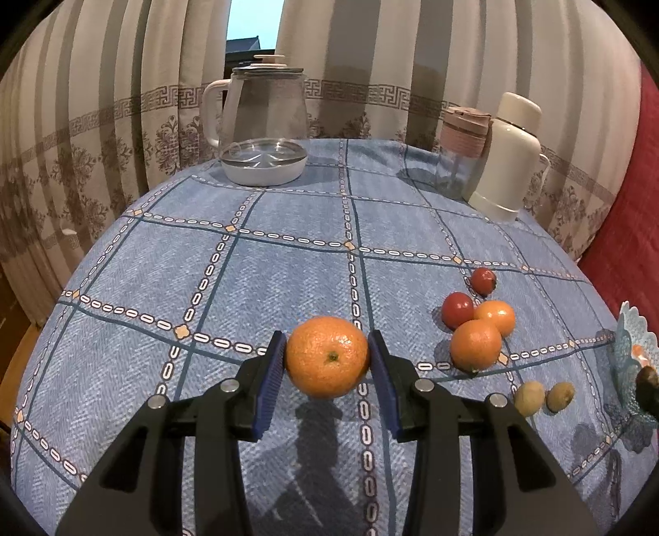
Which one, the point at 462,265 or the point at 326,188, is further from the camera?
the point at 326,188

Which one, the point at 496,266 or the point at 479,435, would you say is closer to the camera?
the point at 479,435

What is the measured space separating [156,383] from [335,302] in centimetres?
14.6

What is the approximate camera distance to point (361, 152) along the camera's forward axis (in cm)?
47.0

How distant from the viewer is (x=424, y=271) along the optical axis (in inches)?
9.54

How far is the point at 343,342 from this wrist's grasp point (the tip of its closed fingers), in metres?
0.03

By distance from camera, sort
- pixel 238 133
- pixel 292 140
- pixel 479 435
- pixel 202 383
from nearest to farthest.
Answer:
pixel 479 435
pixel 202 383
pixel 238 133
pixel 292 140

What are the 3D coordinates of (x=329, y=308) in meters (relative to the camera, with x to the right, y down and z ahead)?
(0.002, 0.029, 0.195)

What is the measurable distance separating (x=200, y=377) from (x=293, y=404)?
0.06 m

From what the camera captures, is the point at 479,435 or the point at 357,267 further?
the point at 357,267

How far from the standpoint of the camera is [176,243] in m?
0.22

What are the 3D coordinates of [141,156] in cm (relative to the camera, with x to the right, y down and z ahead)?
(-46.4, -29.0, 46.2)

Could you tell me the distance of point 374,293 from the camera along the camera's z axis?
21.3 cm

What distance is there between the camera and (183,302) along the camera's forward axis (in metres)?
0.17

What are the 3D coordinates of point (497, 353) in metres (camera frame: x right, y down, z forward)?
(0.121, 0.058, 0.142)

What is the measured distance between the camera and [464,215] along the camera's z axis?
362mm

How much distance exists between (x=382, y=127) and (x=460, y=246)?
32.7 centimetres

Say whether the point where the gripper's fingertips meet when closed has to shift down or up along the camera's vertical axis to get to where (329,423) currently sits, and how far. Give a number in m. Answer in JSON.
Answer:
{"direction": "down", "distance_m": 0.052}

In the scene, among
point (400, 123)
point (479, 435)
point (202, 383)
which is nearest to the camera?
point (479, 435)

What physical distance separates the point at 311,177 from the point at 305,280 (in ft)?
0.83

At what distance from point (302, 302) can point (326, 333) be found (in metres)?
0.09

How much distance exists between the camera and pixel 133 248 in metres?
0.20

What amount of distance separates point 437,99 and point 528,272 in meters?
0.45

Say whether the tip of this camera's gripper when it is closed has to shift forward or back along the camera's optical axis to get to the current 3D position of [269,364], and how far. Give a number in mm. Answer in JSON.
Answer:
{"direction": "back", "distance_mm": 39}

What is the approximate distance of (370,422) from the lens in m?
0.13

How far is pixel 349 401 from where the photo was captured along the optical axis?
139 millimetres

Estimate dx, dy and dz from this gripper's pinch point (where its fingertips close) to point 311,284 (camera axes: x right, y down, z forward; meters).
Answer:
(-0.012, -0.024, 0.081)
